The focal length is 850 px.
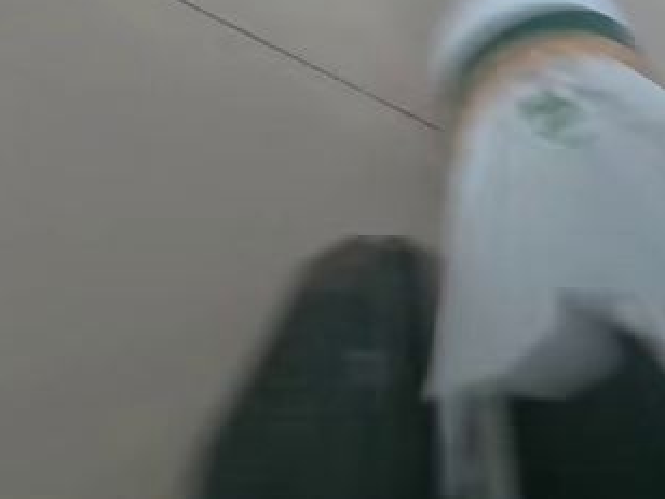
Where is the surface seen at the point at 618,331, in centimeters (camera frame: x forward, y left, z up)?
(7.7, -2.6, -0.7)

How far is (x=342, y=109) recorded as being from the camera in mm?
114

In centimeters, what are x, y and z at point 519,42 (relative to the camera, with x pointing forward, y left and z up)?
(11.1, -2.5, 2.8)

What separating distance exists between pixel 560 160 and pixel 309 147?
0.032 meters

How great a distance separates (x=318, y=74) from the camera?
0.384 feet

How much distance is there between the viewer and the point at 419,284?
76 mm

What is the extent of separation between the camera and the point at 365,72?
0.119 m

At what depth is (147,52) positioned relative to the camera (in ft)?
0.371

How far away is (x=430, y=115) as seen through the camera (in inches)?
4.54

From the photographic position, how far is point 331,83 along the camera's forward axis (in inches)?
4.58

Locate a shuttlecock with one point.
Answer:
[618,206]

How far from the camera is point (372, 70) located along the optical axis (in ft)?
0.389
